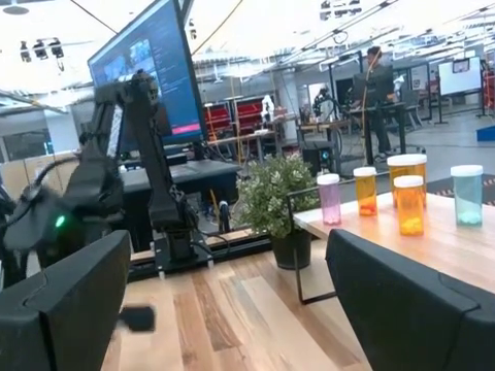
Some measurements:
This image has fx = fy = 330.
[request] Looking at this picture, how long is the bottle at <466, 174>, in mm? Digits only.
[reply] 66
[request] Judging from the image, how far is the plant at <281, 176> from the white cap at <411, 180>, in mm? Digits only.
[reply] 251
